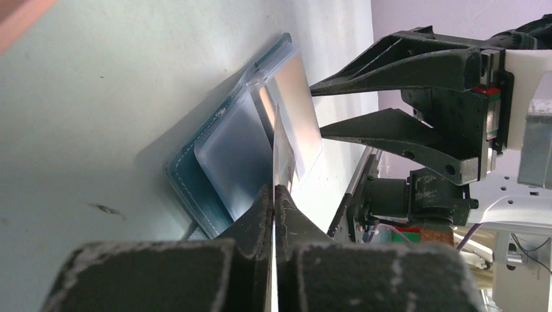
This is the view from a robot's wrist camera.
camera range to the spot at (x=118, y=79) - 10.3 centimeters
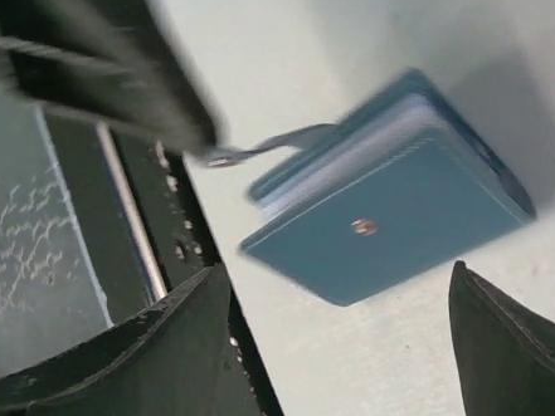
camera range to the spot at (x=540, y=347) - 8.5 centimeters
